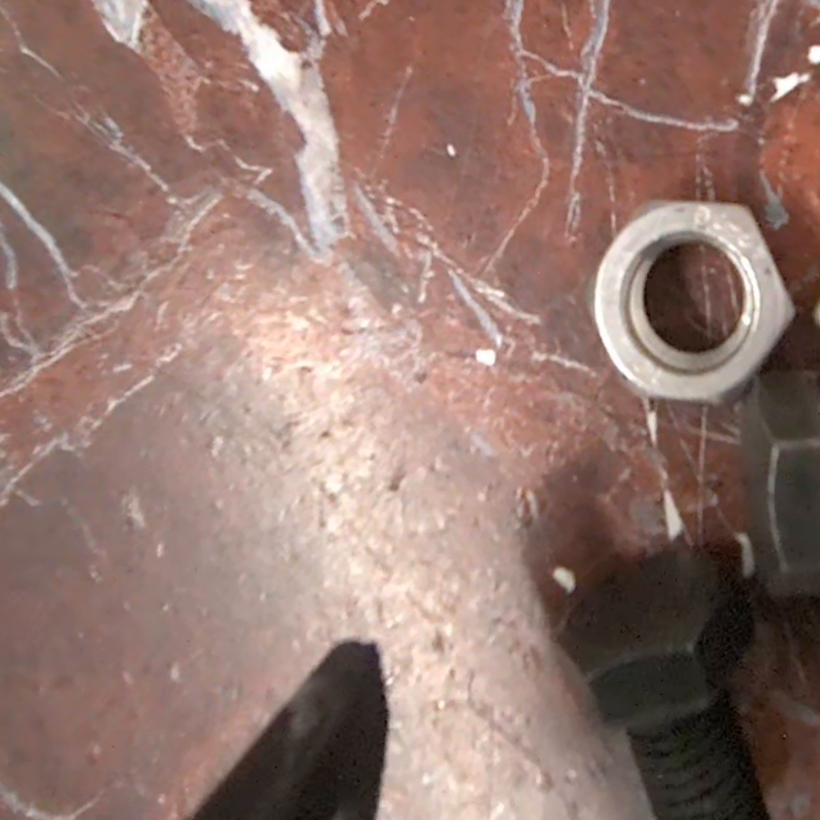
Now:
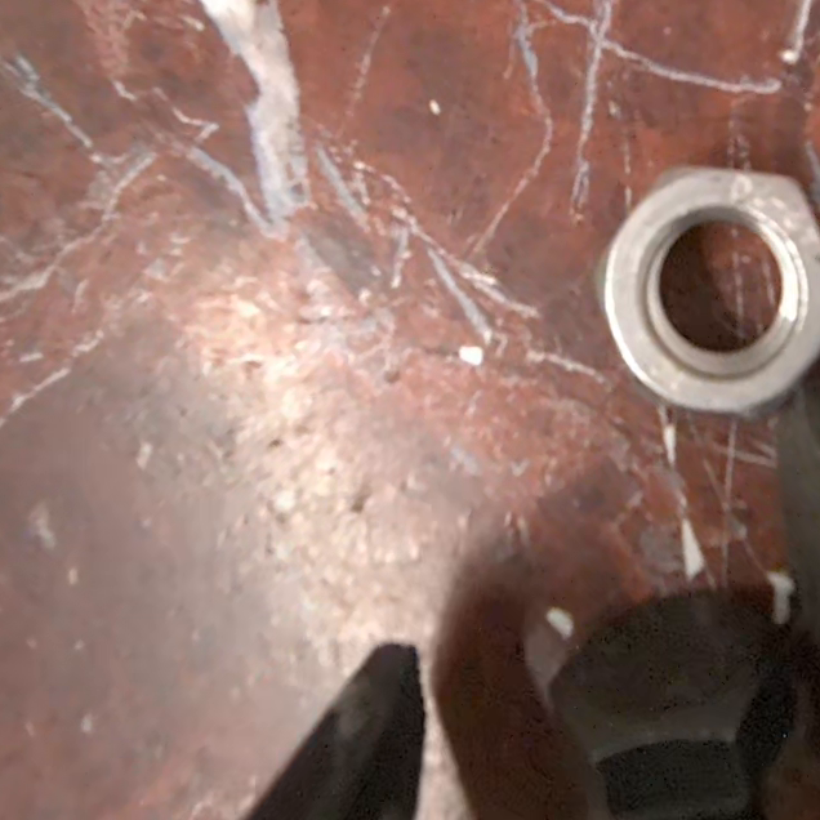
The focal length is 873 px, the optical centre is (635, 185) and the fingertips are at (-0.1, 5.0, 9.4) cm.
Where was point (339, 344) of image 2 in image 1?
[376, 351]
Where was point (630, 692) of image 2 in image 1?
[617, 625]
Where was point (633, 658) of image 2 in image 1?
[620, 600]
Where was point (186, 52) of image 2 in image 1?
[244, 109]
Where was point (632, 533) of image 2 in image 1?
[622, 502]
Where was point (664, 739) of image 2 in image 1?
[641, 656]
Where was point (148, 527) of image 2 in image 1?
[221, 508]
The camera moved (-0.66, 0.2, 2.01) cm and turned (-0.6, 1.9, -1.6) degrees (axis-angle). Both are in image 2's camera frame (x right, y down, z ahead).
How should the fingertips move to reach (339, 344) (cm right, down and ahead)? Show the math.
Match in image 1: (376, 351)
Lens distortion: small
With the camera's turn undone = (376, 351) rotated by (0.6, -1.9, 1.6) degrees = (340, 335)
Shift in y = 335 - 344 = -9 px, too small to triangulate
Estimated depth ~ 10.7 cm
Right of the camera ~ -3.6 cm
Down from the camera ~ 1.8 cm
Offset = (right, down, depth) - fingertips = (-3.6, 1.8, 10.7) - (-0.1, 5.0, 9.4) = (-3.5, -3.2, 1.3) cm
Would closing now pinch that exact spot? no
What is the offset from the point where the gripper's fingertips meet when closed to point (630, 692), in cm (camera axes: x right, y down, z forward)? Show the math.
Match in image 1: (617, 625)
Lens distortion: small
With the camera's turn undone = (617, 625) rotated by (0.6, -1.9, 1.6) degrees = (576, 613)
Shift in y = 613 - 692 = -79 px
Pixels from centre = 613 - 185 = 428 px
Depth = (focal length * move down - pixels from centre * move ahead) / shift = (873 * 0.2 - 428 * 2.01) / (-79) = (174.6 - 860.28) / (-79) = -685.68 / (-79) = 8.7 cm
Right of the camera ~ 0.0 cm
Down from the camera ~ 4.7 cm
Offset = (right, down, depth) - fingertips = (0.0, 4.7, 8.7) - (-0.1, 5.0, 9.4) = (0.1, -0.3, -0.7) cm
Would closing now pinch that exact spot? yes
